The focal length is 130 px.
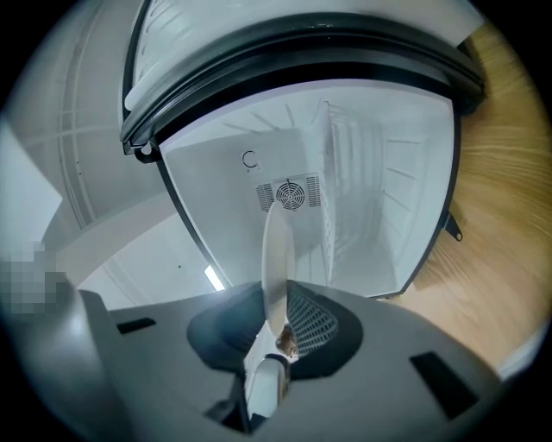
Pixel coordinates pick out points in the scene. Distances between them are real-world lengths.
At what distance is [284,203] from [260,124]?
0.726 ft

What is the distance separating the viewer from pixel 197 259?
105.22 inches

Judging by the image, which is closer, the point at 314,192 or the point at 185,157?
the point at 185,157

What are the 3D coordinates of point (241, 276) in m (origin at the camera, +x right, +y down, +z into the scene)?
(-0.090, 0.147, 0.312)

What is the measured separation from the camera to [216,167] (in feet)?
0.85

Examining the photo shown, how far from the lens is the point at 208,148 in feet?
0.71

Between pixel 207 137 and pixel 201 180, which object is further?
pixel 201 180

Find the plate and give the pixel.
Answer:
(276, 260)

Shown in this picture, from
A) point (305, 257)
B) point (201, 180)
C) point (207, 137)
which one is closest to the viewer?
point (207, 137)

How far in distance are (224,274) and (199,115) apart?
0.29 metres

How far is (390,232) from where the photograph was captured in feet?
0.87

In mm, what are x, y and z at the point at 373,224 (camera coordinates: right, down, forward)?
(290, 14, 339)

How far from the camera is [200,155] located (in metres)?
0.21

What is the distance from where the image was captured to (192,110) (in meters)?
0.10

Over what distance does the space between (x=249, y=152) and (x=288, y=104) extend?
0.21 m

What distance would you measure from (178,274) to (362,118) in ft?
10.45

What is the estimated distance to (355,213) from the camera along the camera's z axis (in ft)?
1.12

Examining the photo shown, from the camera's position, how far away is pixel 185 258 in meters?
2.39
